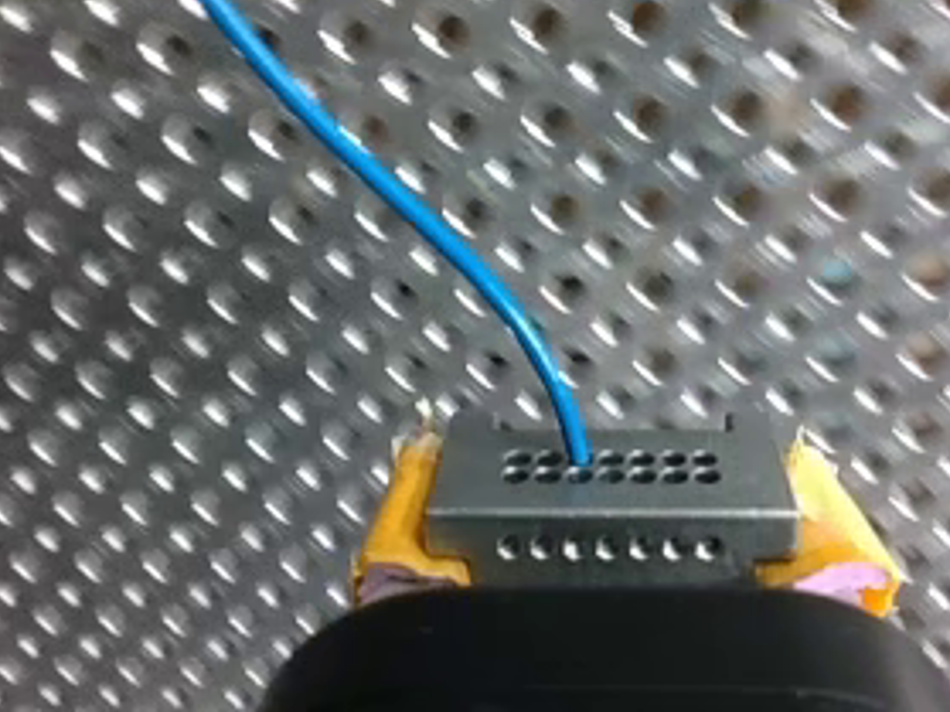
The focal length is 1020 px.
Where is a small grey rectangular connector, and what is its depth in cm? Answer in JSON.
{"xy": [675, 512], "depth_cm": 11.9}
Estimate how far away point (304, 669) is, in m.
0.09
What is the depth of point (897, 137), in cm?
21.0
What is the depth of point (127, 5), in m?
0.21
